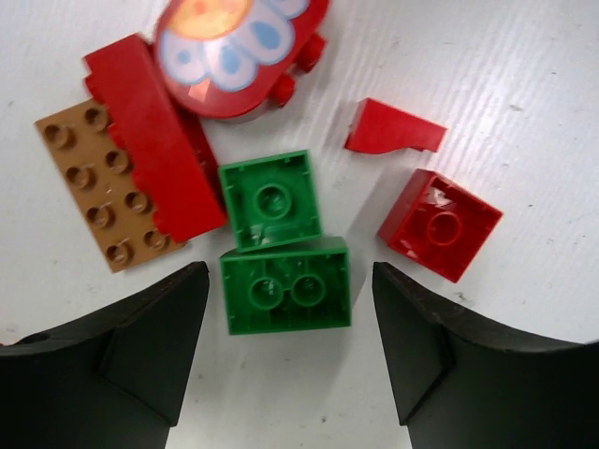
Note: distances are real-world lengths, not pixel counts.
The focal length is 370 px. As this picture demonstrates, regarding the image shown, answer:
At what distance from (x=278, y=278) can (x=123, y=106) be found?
3.05 inches

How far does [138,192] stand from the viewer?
136 millimetres

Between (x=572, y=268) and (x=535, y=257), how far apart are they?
0.02m

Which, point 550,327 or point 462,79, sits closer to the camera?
point 462,79

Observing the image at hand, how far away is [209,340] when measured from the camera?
164 millimetres

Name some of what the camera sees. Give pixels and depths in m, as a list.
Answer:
- long red brick [154,154]: 0.116 m
- table [524,84]: 0.143 m
- green two-stud brick [285,285]: 0.139 m
- green square brick [271,198]: 0.133 m
- brown plate [94,187]: 0.138 m
- red square brick [440,224]: 0.136 m

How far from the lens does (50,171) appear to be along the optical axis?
145mm

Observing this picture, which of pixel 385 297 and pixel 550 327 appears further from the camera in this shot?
pixel 550 327

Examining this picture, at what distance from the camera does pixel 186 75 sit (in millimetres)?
110

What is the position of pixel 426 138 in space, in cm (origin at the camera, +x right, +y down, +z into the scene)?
(4.5, -3.3, 13.3)

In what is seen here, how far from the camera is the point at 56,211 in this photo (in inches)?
5.85

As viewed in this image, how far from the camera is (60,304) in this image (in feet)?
0.52

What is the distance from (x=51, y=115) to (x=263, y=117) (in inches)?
3.04

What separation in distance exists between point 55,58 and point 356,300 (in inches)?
6.01

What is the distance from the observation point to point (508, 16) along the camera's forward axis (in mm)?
137

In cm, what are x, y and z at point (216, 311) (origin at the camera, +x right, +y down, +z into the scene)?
(-3.8, 3.6, 16.1)

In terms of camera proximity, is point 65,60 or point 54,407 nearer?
point 54,407

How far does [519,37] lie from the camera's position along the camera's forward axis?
13.9 cm
